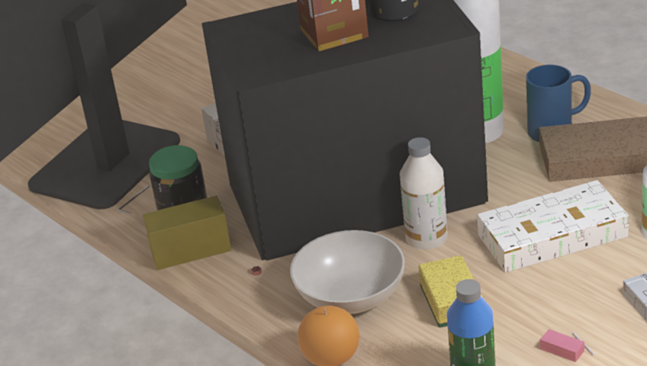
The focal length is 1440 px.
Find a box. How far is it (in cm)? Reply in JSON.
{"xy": [552, 226], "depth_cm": 199.5}
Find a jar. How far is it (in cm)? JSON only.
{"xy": [176, 177], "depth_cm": 210.2}
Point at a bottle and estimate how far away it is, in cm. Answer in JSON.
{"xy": [423, 197], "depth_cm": 199.2}
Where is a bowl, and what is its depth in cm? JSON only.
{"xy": [348, 270], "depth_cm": 201.3}
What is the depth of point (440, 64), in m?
1.965
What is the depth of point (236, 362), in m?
3.063
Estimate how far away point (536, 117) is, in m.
2.212
